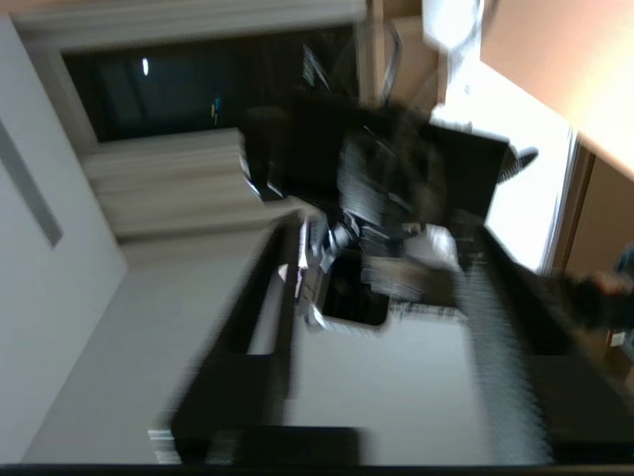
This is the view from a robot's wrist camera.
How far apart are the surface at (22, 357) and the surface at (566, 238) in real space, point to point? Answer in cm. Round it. My estimate is 220 cm.
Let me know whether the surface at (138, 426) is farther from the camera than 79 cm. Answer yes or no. Yes
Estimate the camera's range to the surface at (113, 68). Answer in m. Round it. Roughly 2.41 m from the viewpoint.
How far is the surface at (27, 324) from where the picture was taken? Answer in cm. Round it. The camera is 196 cm from the surface at (27, 324).
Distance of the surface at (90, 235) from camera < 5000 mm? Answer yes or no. Yes
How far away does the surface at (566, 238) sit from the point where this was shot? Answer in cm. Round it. Somewhere near 138 cm.
